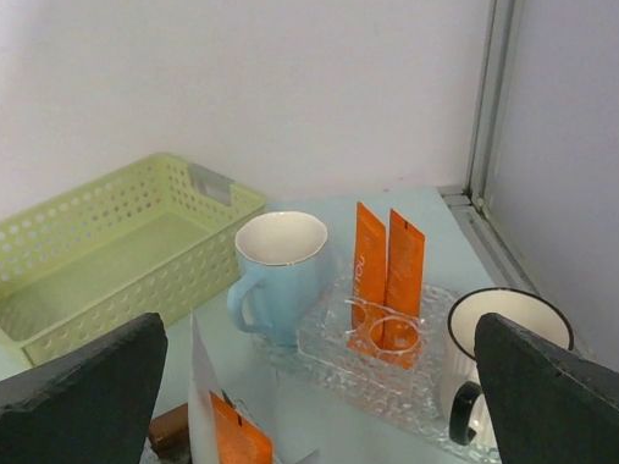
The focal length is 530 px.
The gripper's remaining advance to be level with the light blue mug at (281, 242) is 246 mm.
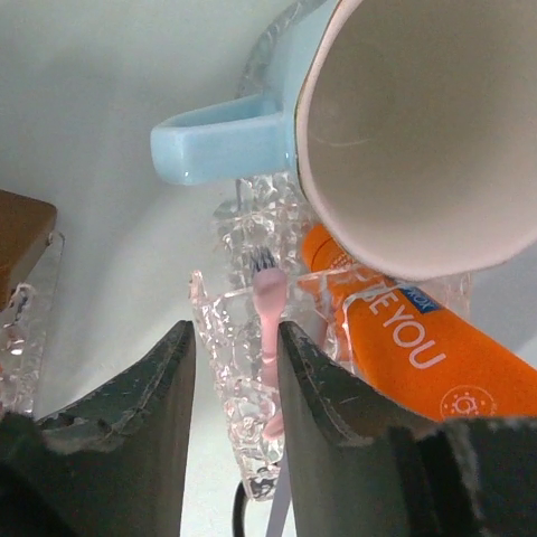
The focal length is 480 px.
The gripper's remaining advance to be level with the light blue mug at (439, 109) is 68 mm.
